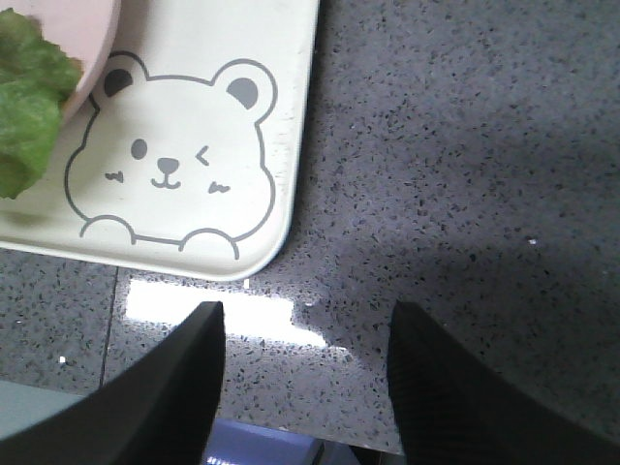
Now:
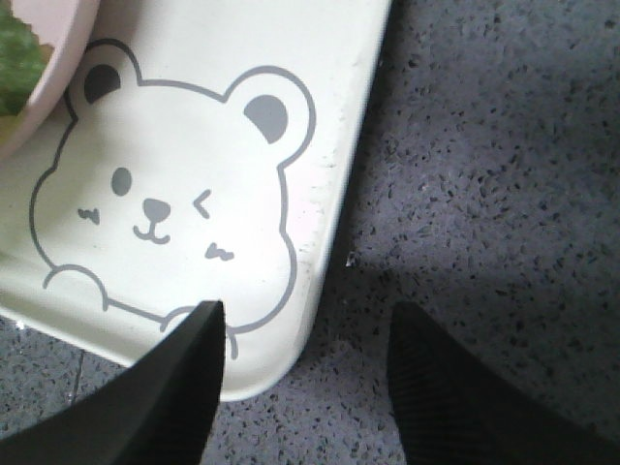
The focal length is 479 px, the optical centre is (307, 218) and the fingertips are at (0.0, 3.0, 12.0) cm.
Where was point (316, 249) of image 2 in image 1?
[287, 174]
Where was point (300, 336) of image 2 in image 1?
[282, 232]
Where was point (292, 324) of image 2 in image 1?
[275, 225]
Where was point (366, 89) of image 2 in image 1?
[308, 68]
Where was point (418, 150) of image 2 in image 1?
[346, 103]
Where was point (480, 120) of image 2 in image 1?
[382, 80]
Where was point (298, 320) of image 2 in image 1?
[280, 222]
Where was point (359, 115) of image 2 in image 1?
[306, 85]
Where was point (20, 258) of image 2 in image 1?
[58, 217]
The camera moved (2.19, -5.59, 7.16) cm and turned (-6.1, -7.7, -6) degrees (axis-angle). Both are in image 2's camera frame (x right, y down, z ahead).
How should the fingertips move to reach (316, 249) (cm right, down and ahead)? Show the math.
In image 1: (287, 174)
Lens distortion: small
With the camera's turn undone = (287, 174) rotated by (6.1, 7.7, 6) degrees = (359, 123)
Parallax in y = 123 - 249 = -126 px
Pixels from centre = 123 - 218 = -95 px
Depth = (focal length * move down - pixels from centre * move ahead) / parallax = (479 * (-5.59) - (-95) * 7.16) / (-126) = (-2677.61 - (-680.2)) / (-126) = -1997.41 / (-126) = 15.9 cm
Right of the camera = (x - centre x) * depth / focal length = (316 - 307) * 15.9 / 479 = 0.3 cm
Down from the camera = (y - centre y) * depth / focal length = (249 - 218) * 15.9 / 479 = 1.0 cm
From the fingertips = (right, down, depth) - fingertips = (0.3, 1.0, 15.9) - (0.0, 3.0, 12.0) = (0.3, -2.0, 3.9) cm
Would closing now pinch that exact spot? no
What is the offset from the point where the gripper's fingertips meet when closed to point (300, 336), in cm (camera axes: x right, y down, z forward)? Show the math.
In image 1: (282, 232)
Lens distortion: small
With the camera's turn undone = (282, 232) rotated by (6.1, 7.7, 6) degrees = (348, 182)
Parallax in y = 182 - 336 = -154 px
Pixels from centre = 182 - 218 = -36 px
Depth = (focal length * move down - pixels from centre * move ahead) / parallax = (479 * (-5.59) - (-36) * 7.16) / (-154) = (-2677.61 - (-257.76)) / (-154) = -2419.85 / (-154) = 15.7 cm
Right of the camera = (x - centre x) * depth / focal length = (300 - 307) * 15.7 / 479 = -0.2 cm
Down from the camera = (y - centre y) * depth / focal length = (336 - 218) * 15.7 / 479 = 3.9 cm
From the fingertips = (right, down, depth) - fingertips = (-0.2, 3.9, 15.7) - (0.0, 3.0, 12.0) = (-0.2, 0.9, 3.7) cm
Would closing now pinch that exact spot? no
